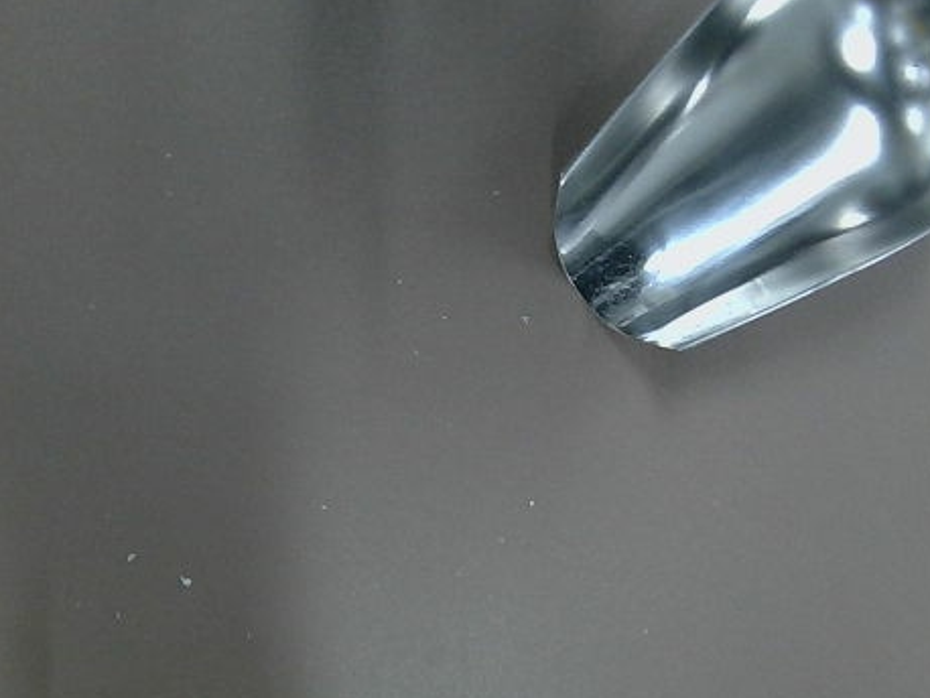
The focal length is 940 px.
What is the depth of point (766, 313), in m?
0.329
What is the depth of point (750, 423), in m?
0.332
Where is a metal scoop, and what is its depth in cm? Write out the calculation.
Position in the image: (825, 118)
Opposite edges: (708, 14), (929, 230)
Size in pixels = sqrt((929 - 708)^2 + (230 - 14)^2) = 309 px
Actual size: about 9.7 cm
Depth = focal length * actual size / size in pixels = 940 * 9.7 / 309 = 29.5 cm
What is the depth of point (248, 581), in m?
0.319
